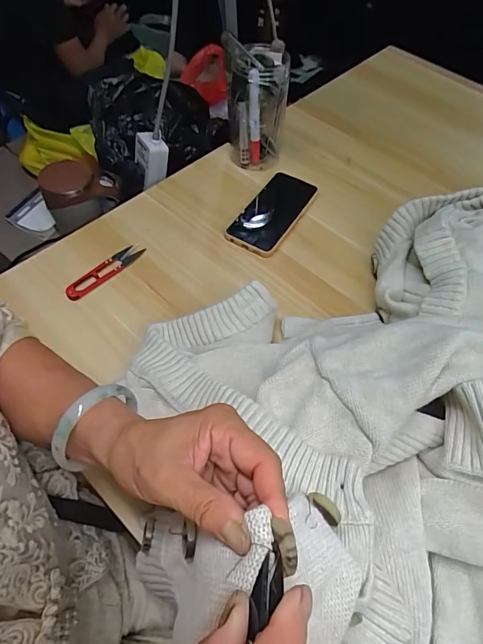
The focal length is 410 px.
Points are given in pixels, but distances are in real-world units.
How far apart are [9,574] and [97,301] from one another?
0.32m

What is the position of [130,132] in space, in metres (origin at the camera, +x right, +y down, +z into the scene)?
(-0.195, -0.333, 0.734)

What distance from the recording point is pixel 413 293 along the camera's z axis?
0.49 m

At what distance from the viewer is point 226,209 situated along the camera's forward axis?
2.034ft

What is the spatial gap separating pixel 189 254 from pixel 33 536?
0.39m

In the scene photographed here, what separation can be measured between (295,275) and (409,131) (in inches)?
16.60

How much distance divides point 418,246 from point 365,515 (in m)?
0.32

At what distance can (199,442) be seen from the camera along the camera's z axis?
246 mm

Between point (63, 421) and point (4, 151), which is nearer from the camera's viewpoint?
point (63, 421)

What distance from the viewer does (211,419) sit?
9.92 inches

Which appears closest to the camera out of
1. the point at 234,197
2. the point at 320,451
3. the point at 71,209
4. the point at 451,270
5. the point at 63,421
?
the point at 63,421

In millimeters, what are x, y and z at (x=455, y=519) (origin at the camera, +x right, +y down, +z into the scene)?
(165, 152, 313)

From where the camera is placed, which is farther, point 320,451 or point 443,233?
point 443,233

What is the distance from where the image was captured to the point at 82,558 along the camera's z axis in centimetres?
38.9

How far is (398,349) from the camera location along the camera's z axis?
0.36m

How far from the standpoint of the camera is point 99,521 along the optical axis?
18.12 inches

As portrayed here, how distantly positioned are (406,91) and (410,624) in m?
0.86

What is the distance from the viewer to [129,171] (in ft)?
2.35

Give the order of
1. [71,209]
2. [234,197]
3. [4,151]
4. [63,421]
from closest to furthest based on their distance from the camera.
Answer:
[63,421]
[234,197]
[71,209]
[4,151]

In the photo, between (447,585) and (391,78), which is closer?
(447,585)

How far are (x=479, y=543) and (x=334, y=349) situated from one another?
0.604 ft

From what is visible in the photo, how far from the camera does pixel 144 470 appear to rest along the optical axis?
23.2 centimetres

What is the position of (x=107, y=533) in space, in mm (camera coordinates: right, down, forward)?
(-151, 238, 465)
